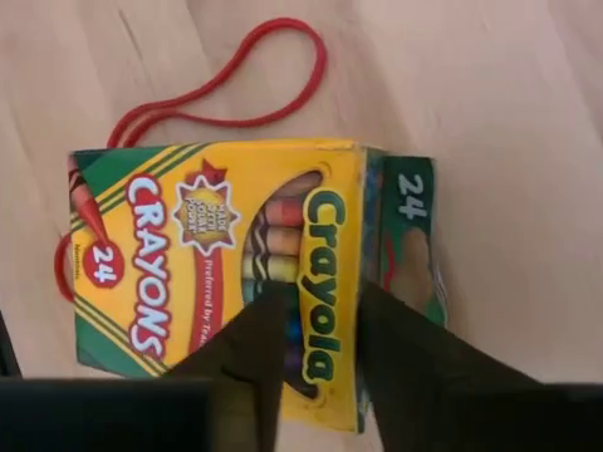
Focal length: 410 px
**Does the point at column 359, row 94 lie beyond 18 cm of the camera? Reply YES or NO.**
NO

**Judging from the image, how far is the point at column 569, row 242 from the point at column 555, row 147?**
2.4 cm

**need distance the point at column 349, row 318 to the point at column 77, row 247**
8.6 cm

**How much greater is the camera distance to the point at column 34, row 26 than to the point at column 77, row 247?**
3.2 cm

